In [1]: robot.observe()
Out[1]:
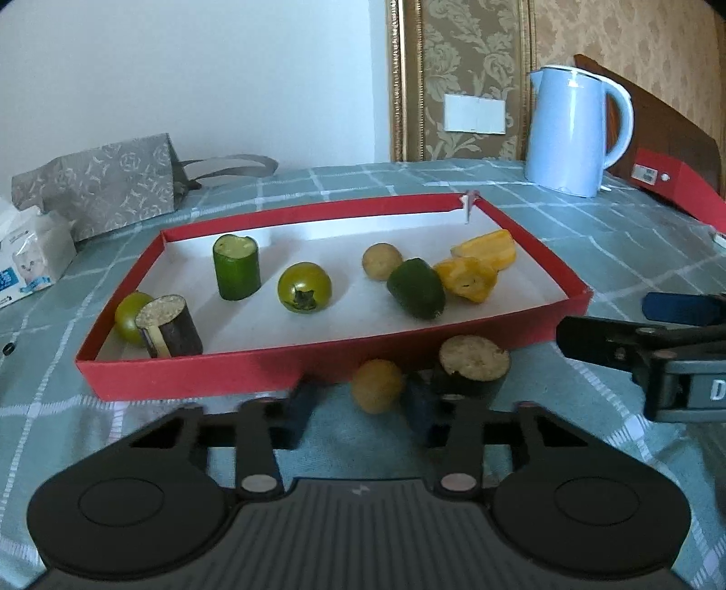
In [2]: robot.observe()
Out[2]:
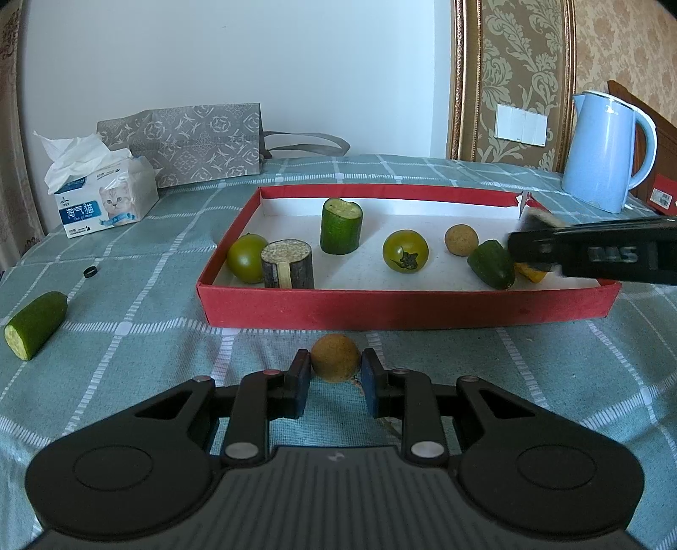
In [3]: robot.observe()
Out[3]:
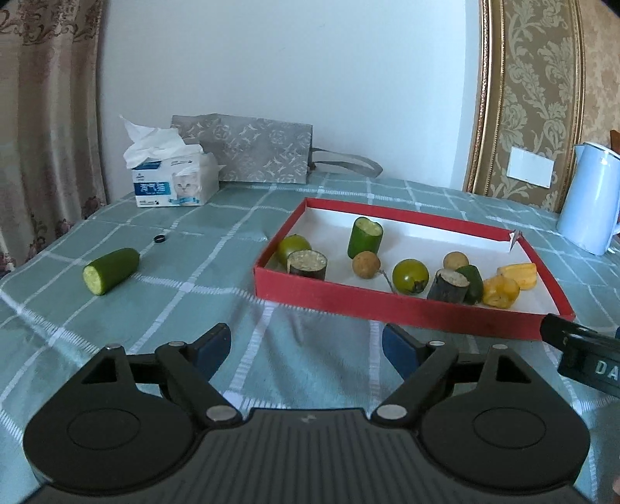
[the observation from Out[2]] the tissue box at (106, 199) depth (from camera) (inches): 12.4
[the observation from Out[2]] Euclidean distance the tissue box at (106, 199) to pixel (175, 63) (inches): 20.5
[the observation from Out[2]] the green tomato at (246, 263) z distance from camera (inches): 8.5
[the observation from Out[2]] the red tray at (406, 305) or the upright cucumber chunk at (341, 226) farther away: upright cucumber chunk
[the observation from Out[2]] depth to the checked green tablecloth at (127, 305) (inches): 8.4
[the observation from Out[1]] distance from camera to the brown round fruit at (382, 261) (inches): 9.5
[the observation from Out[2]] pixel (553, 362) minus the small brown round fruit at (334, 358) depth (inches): 0.9
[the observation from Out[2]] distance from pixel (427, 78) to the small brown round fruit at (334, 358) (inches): 31.2
